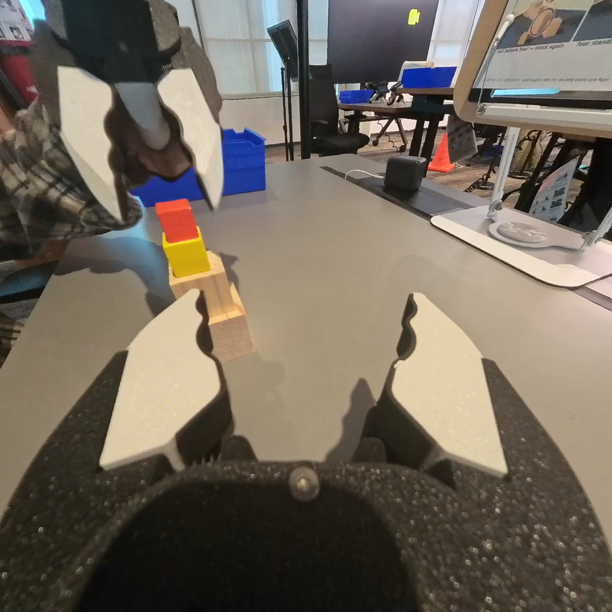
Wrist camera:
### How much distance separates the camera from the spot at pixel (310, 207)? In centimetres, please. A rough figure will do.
Roughly 52 centimeters.

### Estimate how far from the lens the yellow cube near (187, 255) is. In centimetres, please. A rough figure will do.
Roughly 18 centimeters.

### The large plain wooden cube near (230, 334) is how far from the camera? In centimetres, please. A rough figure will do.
Roughly 22 centimeters.

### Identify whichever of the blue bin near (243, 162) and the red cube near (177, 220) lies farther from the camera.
The blue bin.

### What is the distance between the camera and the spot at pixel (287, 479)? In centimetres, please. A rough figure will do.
Roughly 5 centimeters.

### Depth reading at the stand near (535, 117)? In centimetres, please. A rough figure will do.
Roughly 29 centimeters.

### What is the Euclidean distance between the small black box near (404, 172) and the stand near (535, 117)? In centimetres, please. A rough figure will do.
Roughly 28 centimeters.

